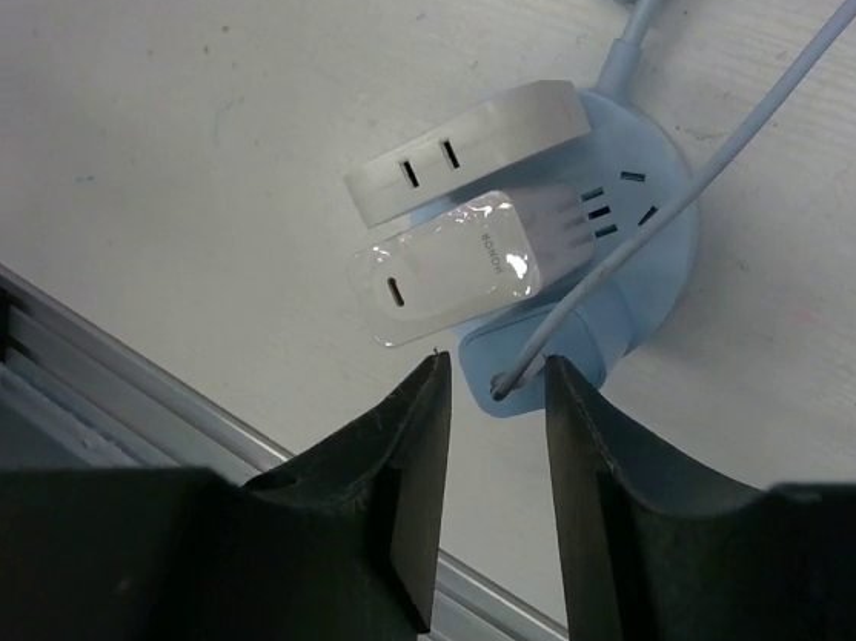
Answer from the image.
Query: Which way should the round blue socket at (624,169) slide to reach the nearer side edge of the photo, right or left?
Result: right
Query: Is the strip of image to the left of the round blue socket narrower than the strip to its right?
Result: no
